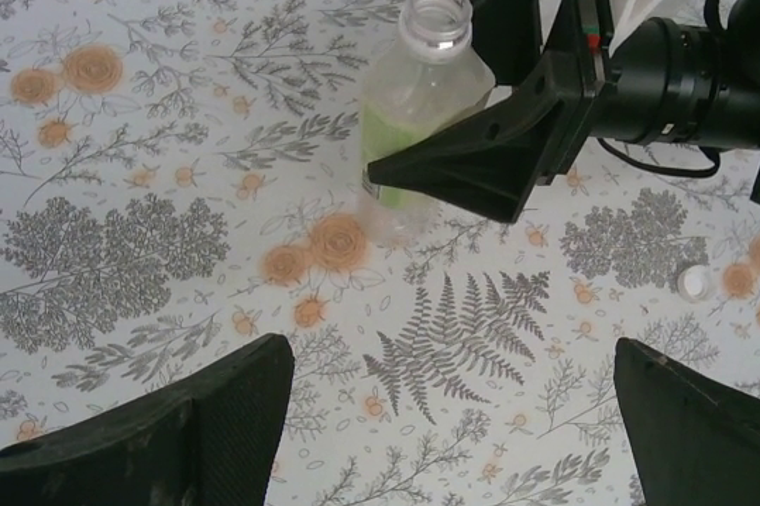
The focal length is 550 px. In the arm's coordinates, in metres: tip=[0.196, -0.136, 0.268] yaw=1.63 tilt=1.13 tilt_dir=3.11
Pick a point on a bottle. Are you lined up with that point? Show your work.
Bottle: pixel (430, 82)
Going straight down, the gripper lands at: (382, 392)
Offset right in the image ~ 0.002 m
Offset up in the image ~ 0.121 m
Image right, in the arm's axes = (cos(yaw), sin(yaw)) = (cos(1.63), sin(1.63)) = (-0.059, 0.998)
Image up, in the arm's axes = (-sin(yaw), cos(yaw)) = (-0.998, -0.059)
Move = offset right * image right + offset up * image up = 0.002 * (-0.059, 0.998) + 0.121 * (-0.998, -0.059) = (-0.121, -0.005) m
Target = tip + move = (0.196, -0.136) + (-0.121, -0.005) = (0.075, -0.141) m
Distance to move = sqrt((-0.121)**2 + (-0.005)**2) = 0.121 m
Lined up (within 0.02 m)? 0.121 >= 0.02, so no
